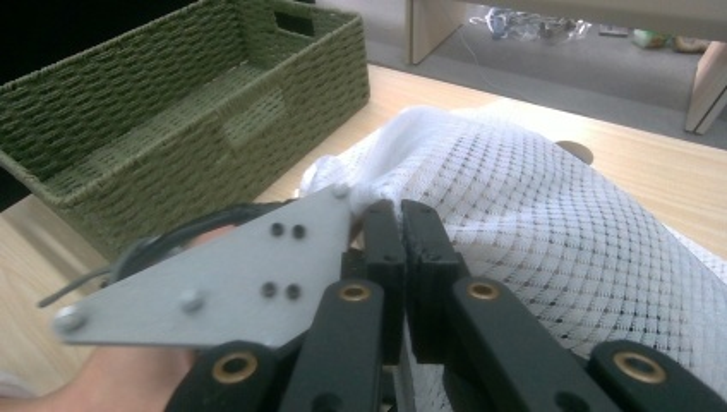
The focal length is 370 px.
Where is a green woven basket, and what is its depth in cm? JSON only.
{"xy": [218, 119], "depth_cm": 34.6}
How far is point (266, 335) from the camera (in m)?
0.108
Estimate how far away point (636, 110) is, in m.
1.600
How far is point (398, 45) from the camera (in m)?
1.978
